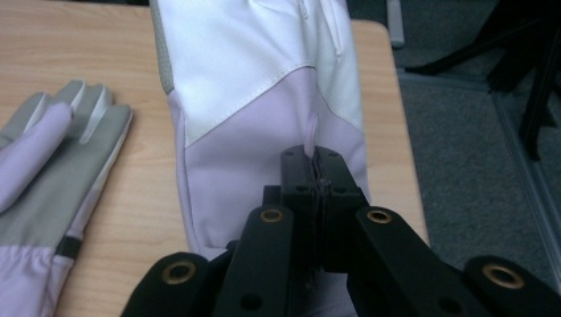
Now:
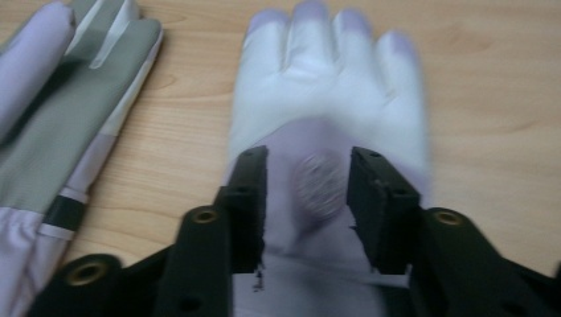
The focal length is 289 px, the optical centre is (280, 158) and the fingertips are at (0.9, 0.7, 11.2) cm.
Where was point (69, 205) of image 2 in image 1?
[72, 241]
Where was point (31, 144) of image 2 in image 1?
[40, 201]
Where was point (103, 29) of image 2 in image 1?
[87, 114]
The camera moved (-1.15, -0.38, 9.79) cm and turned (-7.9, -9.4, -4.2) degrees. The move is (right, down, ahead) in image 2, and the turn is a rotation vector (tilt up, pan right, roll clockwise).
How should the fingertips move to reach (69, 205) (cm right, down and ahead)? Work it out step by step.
Match in image 1: (72, 241)
Lens distortion: small
Without the rotation = (72, 241) rotated by (7.9, 9.4, 4.2) degrees = (137, 182)
Shift in x = 137 - 69 = 68 px
Pixels from centre = 137 - 280 = -143 px
Depth = (focal length * move right - pixels from centre * move ahead) / shift = (289 * (-1.15) - (-143) * 9.79) / 68 = (-332.35 - (-1399.97)) / 68 = 1067.62 / 68 = 15.7 cm
Right of the camera = (x - centre x) * depth / focal length = (69 - 280) * 15.7 / 289 = -11.5 cm
Down from the camera = (y - centre y) * depth / focal length = (205 - 158) * 15.7 / 289 = 2.6 cm
Offset = (right, down, depth) - fingertips = (-11.5, 2.6, 15.7) - (0.9, 0.7, 11.2) = (-12.4, 1.9, 4.5) cm
Between the fingers? no
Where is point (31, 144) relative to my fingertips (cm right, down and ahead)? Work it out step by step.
Match in image 1: (40, 201)
Lens distortion: small
Without the rotation = (40, 201) rotated by (7.9, 9.4, 4.2) degrees = (111, 144)
Shift in x = 111 - 31 = 80 px
Pixels from centre = 111 - 280 = -169 px
Depth = (focal length * move right - pixels from centre * move ahead) / shift = (289 * (-1.15) - (-169) * 9.79) / 80 = (-332.35 - (-1654.51)) / 80 = 1322.16 / 80 = 16.5 cm
Right of the camera: about -14.4 cm
Down from the camera: about -0.8 cm
Offset = (right, down, depth) - fingertips = (-14.4, -0.8, 16.5) - (0.9, 0.7, 11.2) = (-15.3, -1.5, 5.3) cm
Between the fingers? no
